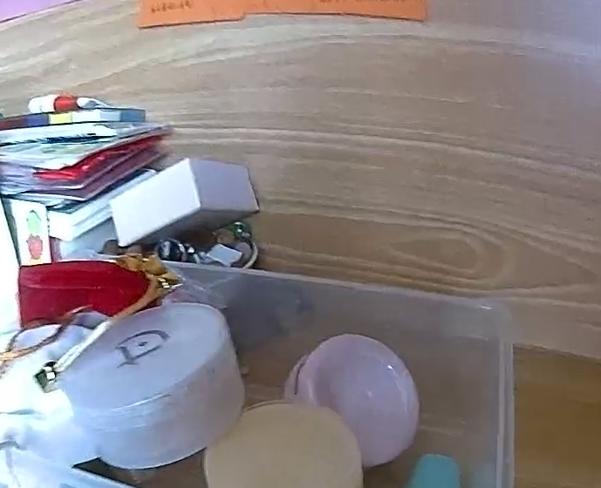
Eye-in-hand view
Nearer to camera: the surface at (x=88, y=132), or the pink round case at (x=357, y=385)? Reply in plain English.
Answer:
I'd say the pink round case at (x=357, y=385).
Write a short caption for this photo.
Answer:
Round containers in a clear plastic bin
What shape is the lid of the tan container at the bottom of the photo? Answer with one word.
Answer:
Round
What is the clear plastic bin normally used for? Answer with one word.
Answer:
Storage
